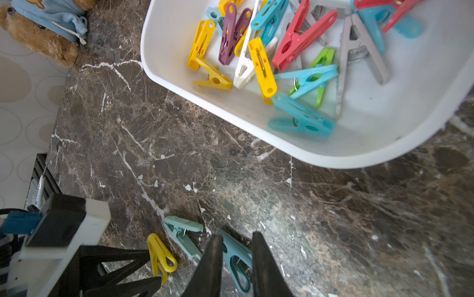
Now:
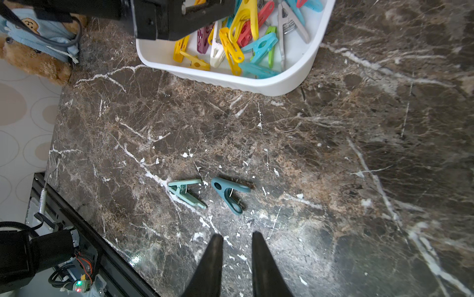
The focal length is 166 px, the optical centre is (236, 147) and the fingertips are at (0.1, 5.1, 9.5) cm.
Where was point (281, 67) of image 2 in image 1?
[335, 112]
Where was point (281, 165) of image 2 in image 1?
[312, 246]
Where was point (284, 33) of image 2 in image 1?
[348, 63]
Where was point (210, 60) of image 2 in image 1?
[234, 79]
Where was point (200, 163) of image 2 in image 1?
[205, 204]
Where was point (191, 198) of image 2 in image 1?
[189, 245]
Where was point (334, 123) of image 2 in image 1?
[405, 215]
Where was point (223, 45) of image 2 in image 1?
[253, 63]
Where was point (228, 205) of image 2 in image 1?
[231, 272]
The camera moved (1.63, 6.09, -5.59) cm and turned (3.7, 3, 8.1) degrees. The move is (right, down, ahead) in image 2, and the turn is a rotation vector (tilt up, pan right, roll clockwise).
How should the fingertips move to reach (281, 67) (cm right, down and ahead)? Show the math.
Same point in image 1: (335, 112)
Lens distortion: small, but non-square pixels can throw off triangulation
Depth ≈ 19.9 cm
Right of the camera ≈ 5.5 cm
Down from the camera ≈ -8.9 cm
Offset = (right, down, depth) - fingertips = (5.5, -8.9, 19.9) - (0.1, 5.1, 9.5) = (5.4, -14.0, 10.4) cm
Between the fingers? no
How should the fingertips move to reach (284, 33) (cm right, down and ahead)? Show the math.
Same point in image 1: (348, 63)
Lens distortion: small
Without the rotation = (348, 63) rotated by (-3.7, -3, -8.1) degrees = (321, 65)
Shift in x = 321 - 284 = 37 px
Pixels from centre = 321 - 236 = 85 px
Depth = (focal length * move right - pixels from centre * move ahead) / shift = (166 * 1.63 - 85 * (-5.59)) / 37 = (270.58 - (-475.15)) / 37 = 745.73 / 37 = 20.2 cm
Right of the camera ≈ 5.9 cm
Down from the camera ≈ -12.9 cm
Offset = (right, down, depth) - fingertips = (5.9, -12.9, 20.2) - (0.1, 5.1, 9.5) = (5.8, -18.0, 10.7) cm
Between the fingers? no
